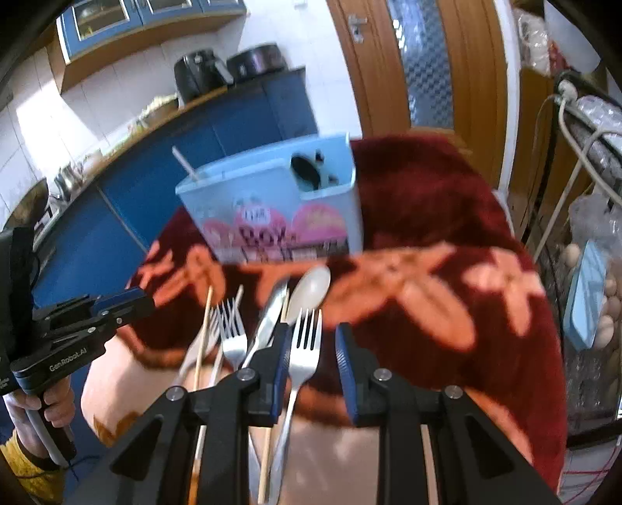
How far away from the viewer does the beige spoon at column 311, row 287 sit in centimetres?
Approx. 21.3 cm.
Does the gap between the lens and the spot at pixel column 452, row 98 exceed 40 cm?
Yes.
Tell me the distance from the camera to the dark red flowered tablecloth at column 427, row 194. (Unit: centimetres)
Approx. 26.3 cm.
What's the z-distance of the light-blue utensil box at column 271, row 202 from the camera in centimetres?
Approx. 20.8 cm.
Report the depth value at the spot at pixel column 473, row 382. (Unit: centimetres)
Approx. 12.7 cm.
